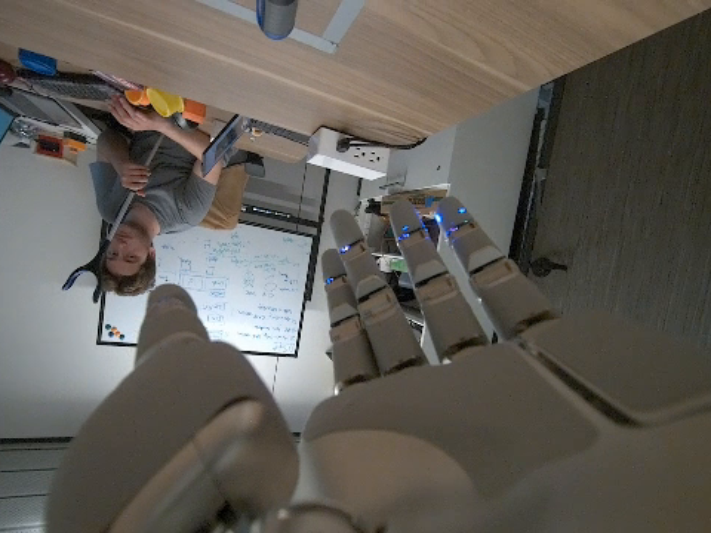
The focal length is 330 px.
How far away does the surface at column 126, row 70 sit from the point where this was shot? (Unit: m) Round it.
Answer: I'd say 0.41 m.
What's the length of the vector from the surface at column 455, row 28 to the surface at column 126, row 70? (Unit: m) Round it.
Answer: Roughly 0.40 m.
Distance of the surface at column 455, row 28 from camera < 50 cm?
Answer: yes
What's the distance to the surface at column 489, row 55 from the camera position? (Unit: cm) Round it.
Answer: Approximately 34 cm.
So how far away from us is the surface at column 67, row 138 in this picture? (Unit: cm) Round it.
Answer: It's 109 cm away.
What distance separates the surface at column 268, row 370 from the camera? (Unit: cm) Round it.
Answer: The camera is 232 cm from the surface at column 268, row 370.
